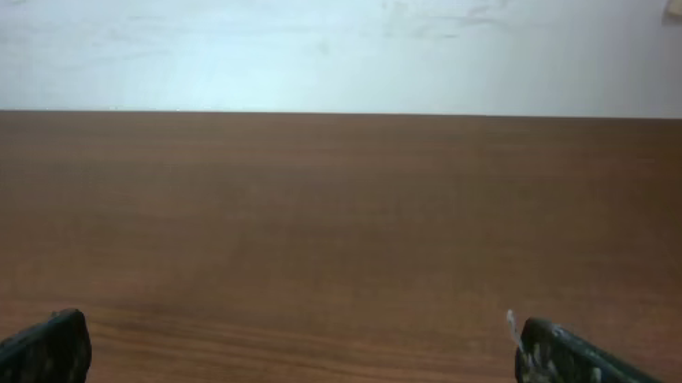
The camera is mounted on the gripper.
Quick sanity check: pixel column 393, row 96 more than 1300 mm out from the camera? No
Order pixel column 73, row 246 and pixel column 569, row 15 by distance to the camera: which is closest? Pixel column 73, row 246
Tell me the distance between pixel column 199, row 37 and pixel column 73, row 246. Roughly 338 mm
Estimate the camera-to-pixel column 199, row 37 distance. Roughly 613 mm
